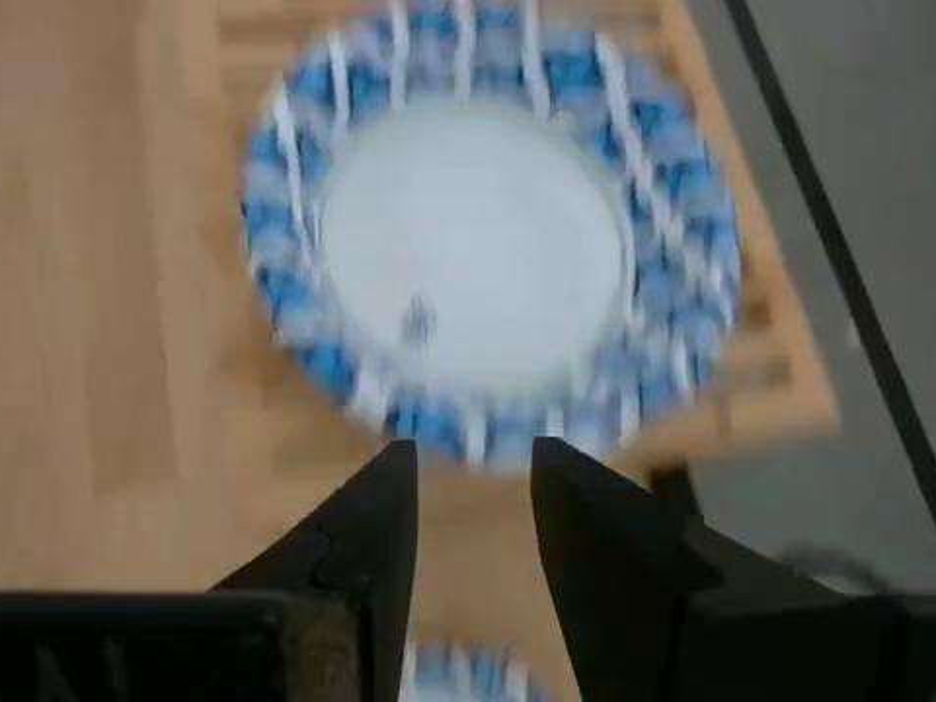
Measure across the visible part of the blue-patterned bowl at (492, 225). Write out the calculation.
True size ~ 17.1 cm
Edge pixels: (248, 153), (733, 314)
Apparent size = sqrt((733 - 248)**2 + (314 - 153)**2) = 511 px
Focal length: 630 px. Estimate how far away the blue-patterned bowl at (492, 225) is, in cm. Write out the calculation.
Depth = focal length * true size / apparent size = 630 * 17.1 / 511 = 21.1 cm
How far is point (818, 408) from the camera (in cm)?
25.9
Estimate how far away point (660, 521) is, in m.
0.07
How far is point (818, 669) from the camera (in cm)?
4.1
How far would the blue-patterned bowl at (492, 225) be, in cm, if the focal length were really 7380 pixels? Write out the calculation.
Depth = focal length * true size / apparent size = 7380 * 17.1 / 511 = 247.0 cm
